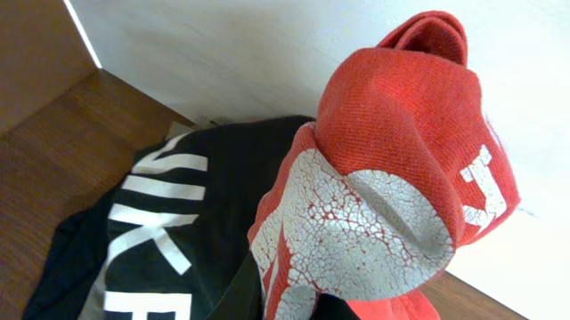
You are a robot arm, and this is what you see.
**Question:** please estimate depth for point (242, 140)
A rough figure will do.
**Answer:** About 11 inches.

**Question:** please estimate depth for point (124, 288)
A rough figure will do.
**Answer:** About 9 inches.

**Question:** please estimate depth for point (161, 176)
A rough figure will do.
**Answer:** About 11 inches.

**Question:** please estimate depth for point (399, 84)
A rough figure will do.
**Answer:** About 3 inches.

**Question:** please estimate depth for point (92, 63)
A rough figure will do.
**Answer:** About 17 inches.

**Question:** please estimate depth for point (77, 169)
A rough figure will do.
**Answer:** About 14 inches.

